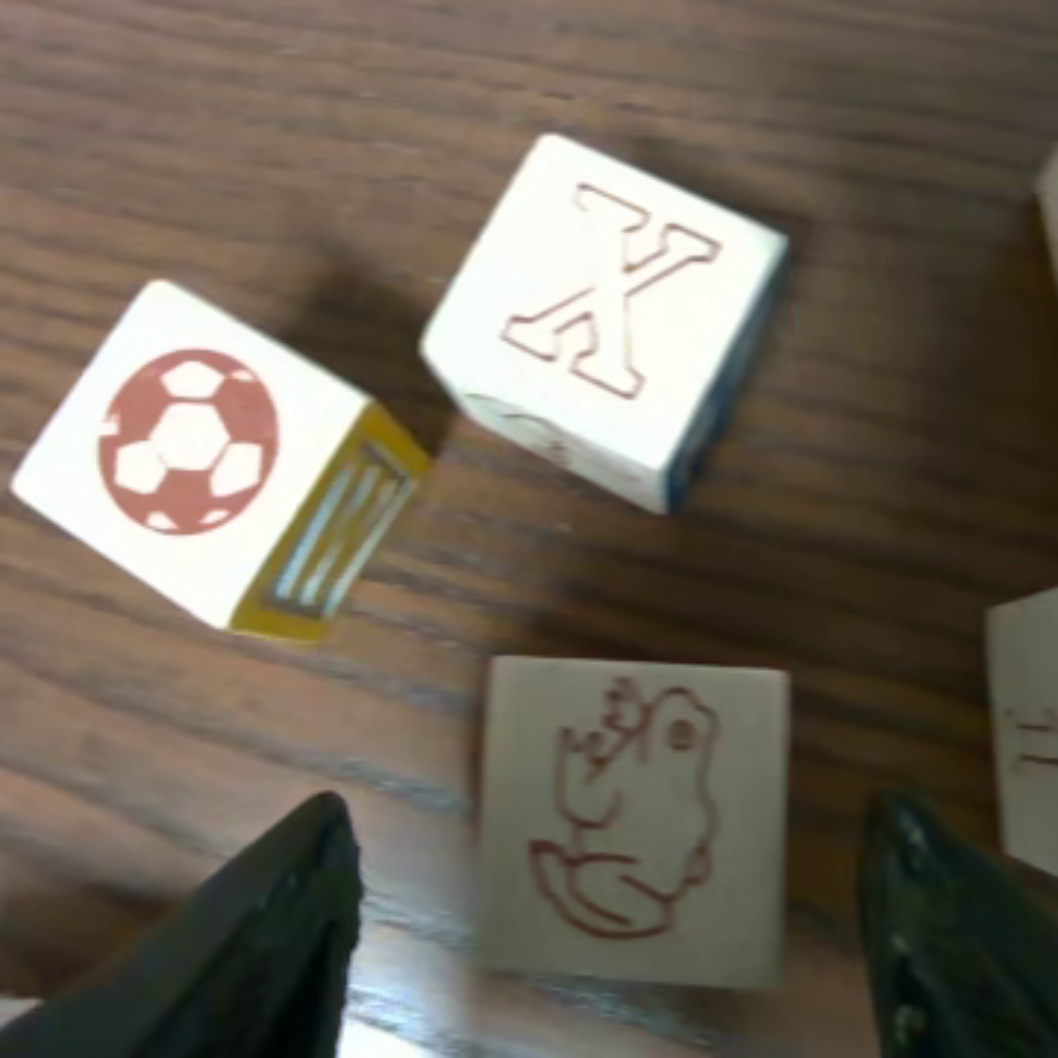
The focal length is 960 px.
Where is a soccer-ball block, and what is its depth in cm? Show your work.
Position in the image: (224, 468)
Opposite edges: (84, 374), (362, 560)
Apparent span = √((362 − 84)² + (560 − 374)²) = 334 px
Physical span ≈ 3.8 cm
Distance from the camera = focal length × physical span ÷ apparent span = 960 × 3.8 ÷ 334 = 10.9 cm
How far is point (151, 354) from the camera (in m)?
0.106
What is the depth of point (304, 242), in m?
0.141
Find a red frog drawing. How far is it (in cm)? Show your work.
Position in the image: (615, 877)
Opposite edges: (607, 935), (646, 700)
Apparent span = √((646 − 607)² + (935 − 700)²) = 238 px
Physical span ≈ 2.3 cm
Distance from the camera = focal length × physical span ÷ apparent span = 960 × 2.3 ÷ 238 = 9.3 cm
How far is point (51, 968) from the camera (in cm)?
12.4
